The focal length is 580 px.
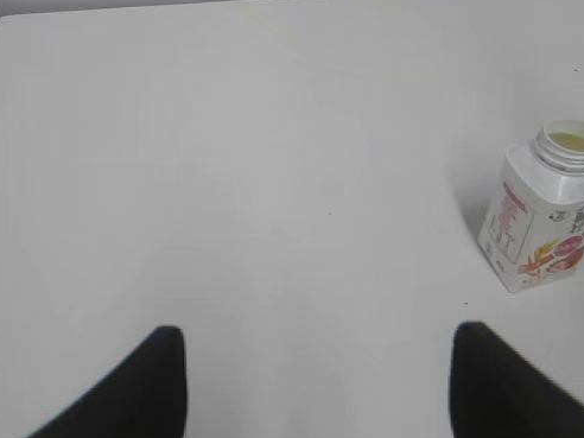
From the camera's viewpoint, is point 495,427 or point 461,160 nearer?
point 495,427

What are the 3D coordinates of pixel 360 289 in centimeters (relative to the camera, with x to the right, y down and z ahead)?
(4.9, 5.1, 42.3)

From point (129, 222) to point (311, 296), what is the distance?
0.17 m

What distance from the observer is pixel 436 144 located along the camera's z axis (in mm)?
520

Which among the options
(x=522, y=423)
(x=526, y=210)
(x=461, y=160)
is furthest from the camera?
(x=461, y=160)

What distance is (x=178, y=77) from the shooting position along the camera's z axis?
1.992ft

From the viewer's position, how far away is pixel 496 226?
0.41m

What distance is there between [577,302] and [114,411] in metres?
0.39

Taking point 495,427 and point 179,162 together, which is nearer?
point 495,427

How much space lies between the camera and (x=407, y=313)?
0.41 metres

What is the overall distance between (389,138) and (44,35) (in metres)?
0.42

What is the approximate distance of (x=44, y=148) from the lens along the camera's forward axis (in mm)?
544

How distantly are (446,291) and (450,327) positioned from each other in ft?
0.09

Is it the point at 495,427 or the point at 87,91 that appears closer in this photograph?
the point at 495,427

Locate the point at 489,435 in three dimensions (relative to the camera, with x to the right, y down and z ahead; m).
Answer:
(0.033, 0.036, 0.099)

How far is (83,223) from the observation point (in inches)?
18.91

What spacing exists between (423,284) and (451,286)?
2.0cm

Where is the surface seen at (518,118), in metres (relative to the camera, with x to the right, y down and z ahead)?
(0.210, -0.094, 0.537)

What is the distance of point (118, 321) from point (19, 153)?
222mm

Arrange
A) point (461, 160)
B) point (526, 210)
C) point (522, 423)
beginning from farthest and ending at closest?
point (461, 160) > point (526, 210) > point (522, 423)

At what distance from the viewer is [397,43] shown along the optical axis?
24.79 inches

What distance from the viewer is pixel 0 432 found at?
37.0 centimetres

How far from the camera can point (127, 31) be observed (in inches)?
26.39
